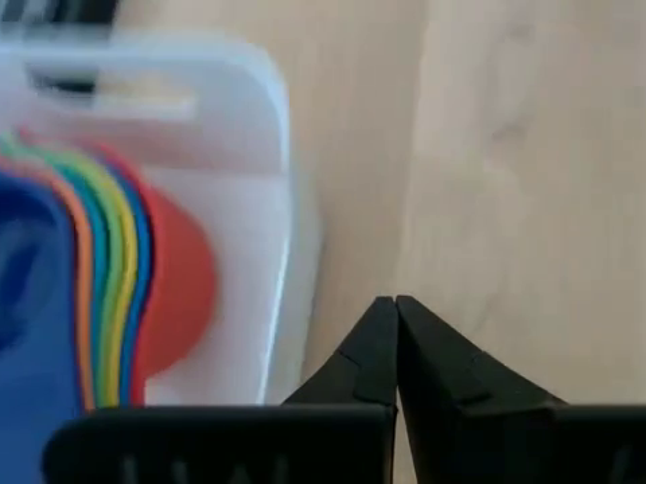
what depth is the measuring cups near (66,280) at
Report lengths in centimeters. approx. 10.8 cm
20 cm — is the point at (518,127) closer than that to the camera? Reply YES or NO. YES
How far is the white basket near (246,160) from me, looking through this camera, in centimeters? approx. 18.5 cm
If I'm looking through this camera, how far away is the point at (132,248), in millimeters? approx. 117 mm
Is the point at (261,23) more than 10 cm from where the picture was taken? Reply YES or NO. YES
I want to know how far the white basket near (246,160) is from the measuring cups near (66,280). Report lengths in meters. approx. 0.093 m
